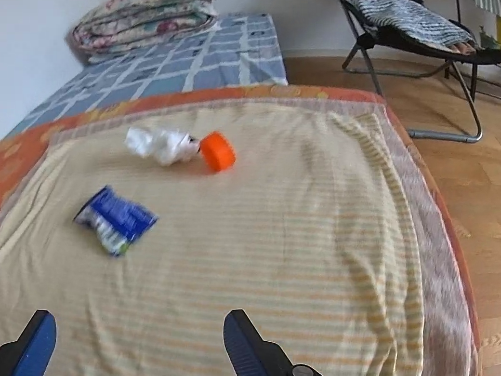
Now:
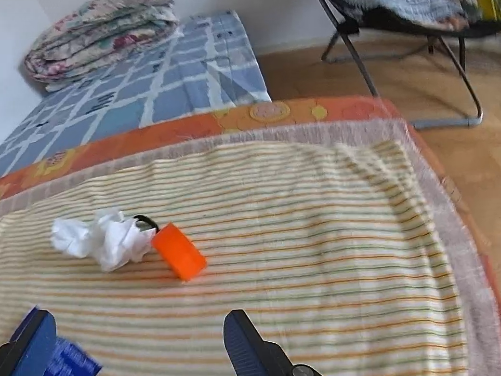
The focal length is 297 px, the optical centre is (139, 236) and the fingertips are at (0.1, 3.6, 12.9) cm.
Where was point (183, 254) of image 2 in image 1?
[222, 147]
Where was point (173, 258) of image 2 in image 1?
[215, 150]
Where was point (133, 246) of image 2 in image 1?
[185, 149]
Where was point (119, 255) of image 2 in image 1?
[175, 152]
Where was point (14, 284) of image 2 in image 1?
[81, 180]
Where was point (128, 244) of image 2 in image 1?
[183, 147]
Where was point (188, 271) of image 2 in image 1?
[224, 161]
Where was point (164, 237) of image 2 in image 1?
[210, 137]
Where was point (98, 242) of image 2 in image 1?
[160, 145]
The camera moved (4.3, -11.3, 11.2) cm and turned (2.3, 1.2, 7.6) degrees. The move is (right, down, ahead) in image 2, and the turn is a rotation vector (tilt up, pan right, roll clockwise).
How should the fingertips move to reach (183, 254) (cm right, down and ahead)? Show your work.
In image 1: (222, 147)
Lens distortion: too large to triangulate
Depth by eye ≈ 21.3 cm
Right of the camera = (x - centre x) × depth / focal length = (183 - 139) × 21.3 / 297 = 3.2 cm
Down from the camera = (y - centre y) × depth / focal length = (254 - 236) × 21.3 / 297 = 1.3 cm
Offset = (right, down, depth) - fingertips = (3.2, 1.3, 21.3) - (0.1, 3.6, 12.9) = (3.1, -2.3, 8.4) cm
Is that point where the fingertips would close? no
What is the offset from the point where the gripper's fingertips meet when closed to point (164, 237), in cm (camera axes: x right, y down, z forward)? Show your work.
In image 1: (210, 137)
Lens distortion: too large to triangulate
Depth by eye ≈ 22.0 cm
Right of the camera = (x - centre x) × depth / focal length = (164 - 139) × 22.0 / 297 = 1.9 cm
Down from the camera = (y - centre y) × depth / focal length = (237 - 236) × 22.0 / 297 = 0.1 cm
Offset = (right, down, depth) - fingertips = (1.9, 0.1, 22.0) - (0.1, 3.6, 12.9) = (1.8, -3.5, 9.1) cm
Is that point where the fingertips would close? no
